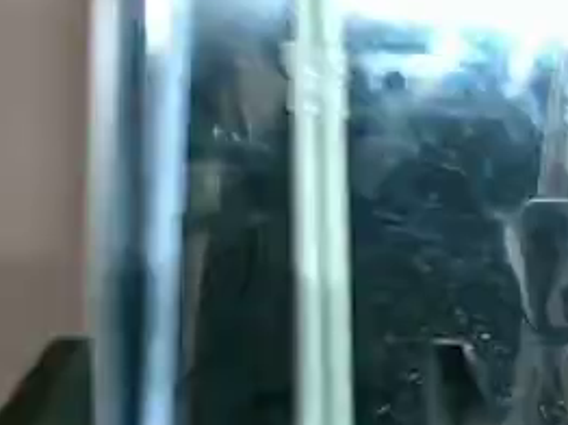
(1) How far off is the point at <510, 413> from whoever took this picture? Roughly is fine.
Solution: 0.24 meters.
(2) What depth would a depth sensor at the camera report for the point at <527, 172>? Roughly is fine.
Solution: 0.23 meters.
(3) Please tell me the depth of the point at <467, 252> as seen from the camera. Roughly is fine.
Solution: 0.23 meters.
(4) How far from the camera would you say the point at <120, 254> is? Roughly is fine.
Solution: 0.22 meters.
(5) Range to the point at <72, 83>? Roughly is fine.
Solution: 0.22 meters.
